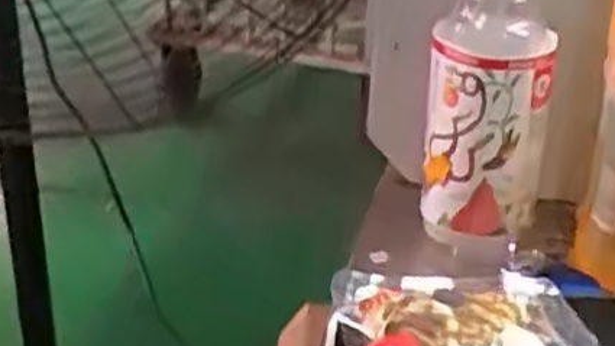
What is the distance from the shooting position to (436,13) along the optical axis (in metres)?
0.525

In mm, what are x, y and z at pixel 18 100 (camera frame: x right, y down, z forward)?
(-281, -71, 952)

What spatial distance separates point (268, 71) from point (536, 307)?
1.718m

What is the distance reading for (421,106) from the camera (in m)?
0.552

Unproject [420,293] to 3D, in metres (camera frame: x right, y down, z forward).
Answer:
(0.052, 0.056, 0.448)

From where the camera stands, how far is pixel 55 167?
98.8 centimetres

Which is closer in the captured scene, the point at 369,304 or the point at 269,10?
the point at 369,304

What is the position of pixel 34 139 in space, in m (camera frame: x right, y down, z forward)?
(-0.272, -0.033, 0.978)

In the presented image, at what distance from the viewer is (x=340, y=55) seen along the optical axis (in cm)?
192.4

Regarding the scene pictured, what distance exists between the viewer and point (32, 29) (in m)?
0.913

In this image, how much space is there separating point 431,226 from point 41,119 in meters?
0.538

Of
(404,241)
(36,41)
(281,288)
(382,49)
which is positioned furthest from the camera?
(281,288)

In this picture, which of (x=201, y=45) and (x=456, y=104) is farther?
(x=201, y=45)

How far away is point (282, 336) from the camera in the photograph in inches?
58.14

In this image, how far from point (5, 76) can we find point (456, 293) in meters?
0.621

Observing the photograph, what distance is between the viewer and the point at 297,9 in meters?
1.908

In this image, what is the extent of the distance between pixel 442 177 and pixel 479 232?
3.7 centimetres

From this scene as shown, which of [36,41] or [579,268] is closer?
[579,268]

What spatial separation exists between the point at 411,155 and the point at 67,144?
1.561ft

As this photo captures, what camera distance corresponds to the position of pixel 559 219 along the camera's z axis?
57.4 centimetres

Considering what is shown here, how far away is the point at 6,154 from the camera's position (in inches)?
38.51

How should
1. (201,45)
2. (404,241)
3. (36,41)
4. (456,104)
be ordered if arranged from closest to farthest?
(456,104)
(404,241)
(36,41)
(201,45)

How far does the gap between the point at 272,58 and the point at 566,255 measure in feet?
5.123
